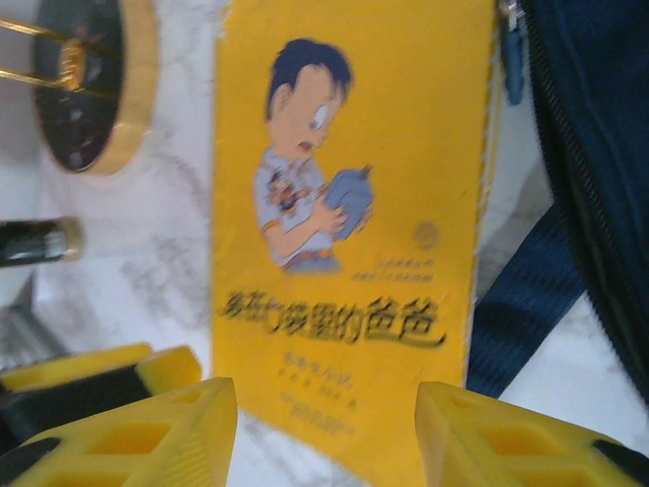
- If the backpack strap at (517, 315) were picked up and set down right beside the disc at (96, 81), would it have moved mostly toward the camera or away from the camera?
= away from the camera
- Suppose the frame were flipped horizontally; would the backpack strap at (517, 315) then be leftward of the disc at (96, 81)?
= yes
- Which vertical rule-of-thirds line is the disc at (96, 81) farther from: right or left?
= right
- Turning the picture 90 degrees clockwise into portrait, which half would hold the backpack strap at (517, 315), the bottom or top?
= bottom
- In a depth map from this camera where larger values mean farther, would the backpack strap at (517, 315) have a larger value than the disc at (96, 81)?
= no
